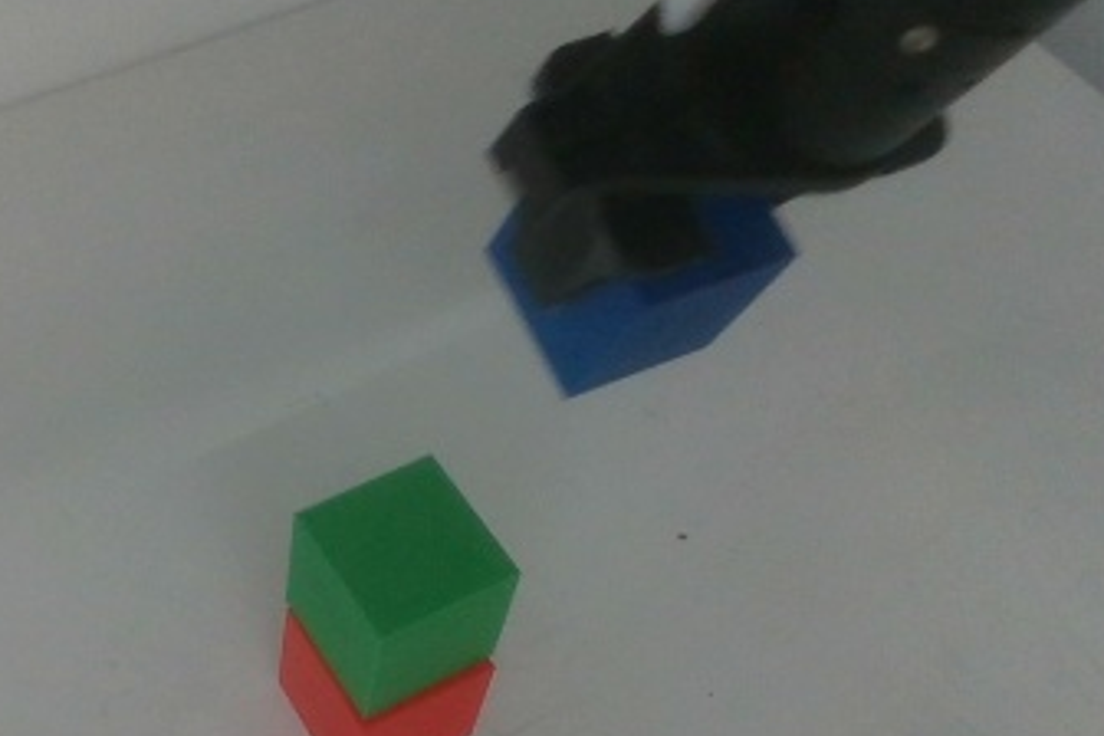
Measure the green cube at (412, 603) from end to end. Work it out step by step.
True size ~ 6.5 cm
Endpoints: (353, 492), (450, 675)
Size in pixels = sqrt((450 - 353)**2 + (675 - 492)**2) = 207 px
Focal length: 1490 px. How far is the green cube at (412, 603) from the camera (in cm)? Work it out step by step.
Distance from the camera = focal length * true size / size in pixels = 1490 * 6.5 / 207 = 46.8 cm
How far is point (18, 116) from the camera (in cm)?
70.8
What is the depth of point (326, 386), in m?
0.62
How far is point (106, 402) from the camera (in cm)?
60.8
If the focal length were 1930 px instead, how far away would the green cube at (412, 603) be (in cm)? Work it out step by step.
Distance from the camera = focal length * true size / size in pixels = 1930 * 6.5 / 207 = 60.6 cm
